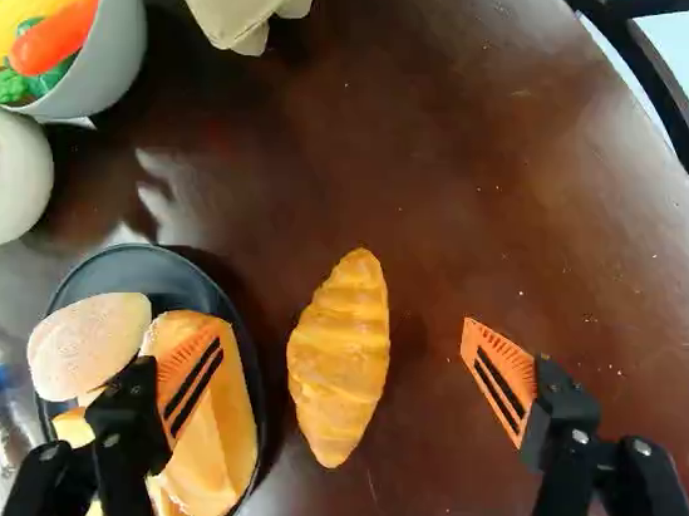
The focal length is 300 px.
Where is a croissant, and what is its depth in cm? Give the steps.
Position in the image: (338, 348)
Edges: (337, 265), (337, 466)
Span in pixels = 466 - 265 = 201 px
Physical span ~ 12.9 cm
Depth = focal length * physical span / span in pixels = 300 * 12.9 / 201 = 19.3 cm
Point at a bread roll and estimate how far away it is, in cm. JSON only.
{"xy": [89, 339], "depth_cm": 22.2}
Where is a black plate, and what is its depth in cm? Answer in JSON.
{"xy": [173, 283], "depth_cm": 25.5}
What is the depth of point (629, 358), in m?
0.171
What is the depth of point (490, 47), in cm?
19.7
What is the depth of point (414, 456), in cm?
20.3
